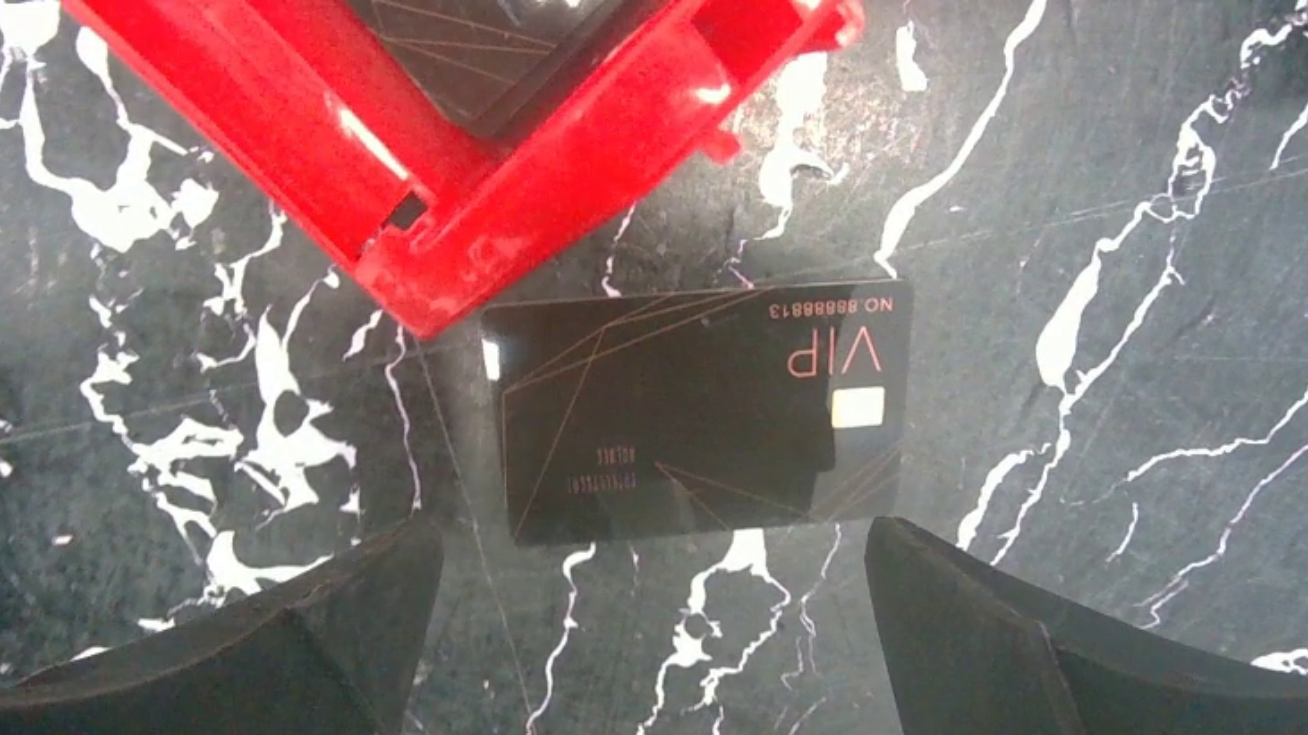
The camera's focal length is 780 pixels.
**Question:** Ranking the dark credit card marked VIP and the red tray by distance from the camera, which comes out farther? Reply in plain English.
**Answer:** That's the dark credit card marked VIP.

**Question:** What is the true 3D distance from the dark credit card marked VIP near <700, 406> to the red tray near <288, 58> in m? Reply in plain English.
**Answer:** I get 0.095 m.

